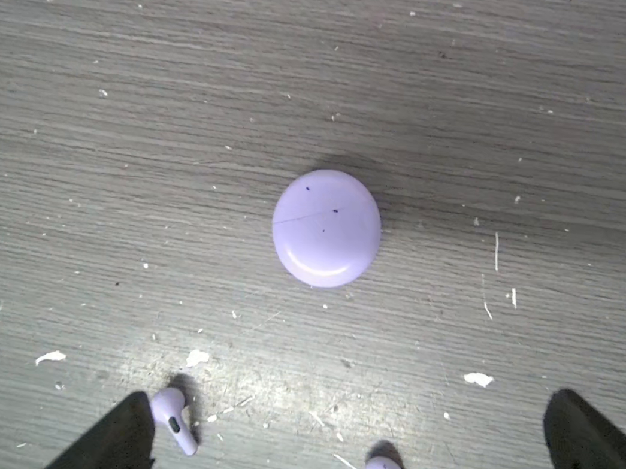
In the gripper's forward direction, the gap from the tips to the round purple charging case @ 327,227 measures nine centimetres.
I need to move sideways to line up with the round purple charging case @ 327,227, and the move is one centimetre to the left.
